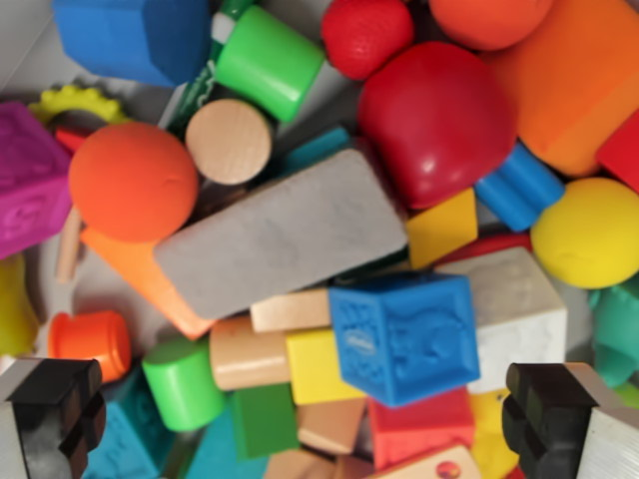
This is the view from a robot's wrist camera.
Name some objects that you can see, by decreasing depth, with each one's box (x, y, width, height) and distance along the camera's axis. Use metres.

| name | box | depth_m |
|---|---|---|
| green cylinder block | [143, 337, 83, 95] | 0.298 |
| blue embossed cube | [83, 367, 92, 112] | 0.294 |
| yellow cube | [287, 328, 77, 77] | 0.293 |
| green cylinder block | [590, 275, 49, 112] | 0.291 |
| yellow cube | [406, 189, 72, 80] | 0.278 |
| green marker | [167, 0, 90, 140] | 0.276 |
| yellow ball | [531, 178, 108, 110] | 0.267 |
| white cube | [436, 247, 131, 147] | 0.264 |
| purple embossed cube | [0, 102, 71, 156] | 0.255 |
| green cylinder block | [216, 6, 108, 116] | 0.252 |
| blue embossed cube | [329, 273, 150, 134] | 0.242 |
| red plastic apple | [358, 42, 157, 167] | 0.233 |
| orange ball | [69, 123, 130, 119] | 0.233 |
| gray felt eraser | [155, 149, 252, 168] | 0.230 |

